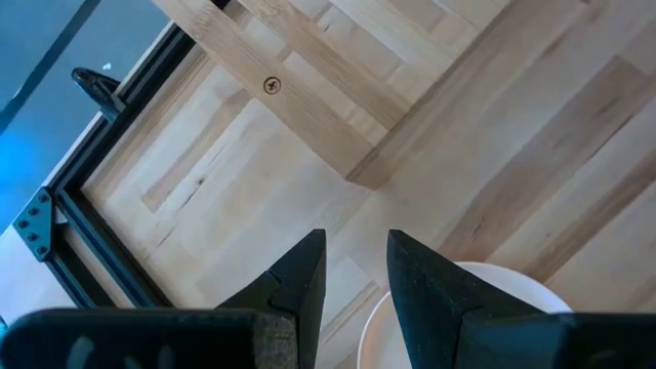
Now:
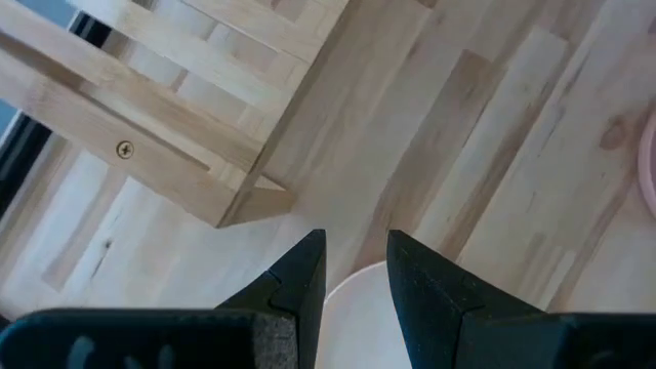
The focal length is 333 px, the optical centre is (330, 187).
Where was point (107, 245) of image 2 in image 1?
[200, 181]
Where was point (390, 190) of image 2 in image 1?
[489, 190]
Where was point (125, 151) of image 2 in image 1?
[271, 86]
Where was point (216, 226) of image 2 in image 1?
[345, 177]
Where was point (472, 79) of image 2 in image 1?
[616, 89]
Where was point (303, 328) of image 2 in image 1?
on the gripper
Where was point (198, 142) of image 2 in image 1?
[345, 91]
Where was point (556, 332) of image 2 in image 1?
on the gripper
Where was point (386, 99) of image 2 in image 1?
[508, 95]
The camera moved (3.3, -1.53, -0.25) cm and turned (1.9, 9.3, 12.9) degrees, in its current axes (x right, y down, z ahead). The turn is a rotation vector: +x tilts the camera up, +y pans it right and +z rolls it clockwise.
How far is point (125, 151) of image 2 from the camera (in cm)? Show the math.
Same point in image 1: (271, 86)
Lens distortion: small
With the camera's turn undone = (271, 86) rotated by (-1.9, -9.3, -12.9) degrees = (193, 116)
Shift in x = 193 − 125 = 68 px
Pixels from centre = 193 − 330 = -137 px
Depth = (focal length × move right − pixels from centre × move ahead) / shift = (333 × 3.3 − (-137) × (-0.25)) / 68 = (1098.9 − 34.25) / 68 = 1064.65 / 68 = 15.7 cm
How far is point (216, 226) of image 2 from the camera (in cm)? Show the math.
Same point in image 1: (345, 177)
Lens distortion: small
With the camera's turn undone = (345, 177) rotated by (-1.9, -9.3, -12.9) degrees = (290, 191)
Shift in x = 290 − 216 = 74 px
Pixels from centre = 290 − 330 = -40 px
Depth = (focal length × move right − pixels from centre × move ahead) / shift = (333 × 3.3 − (-40) × (-0.25)) / 74 = (1098.9 − 10) / 74 = 1088.9 / 74 = 14.7 cm
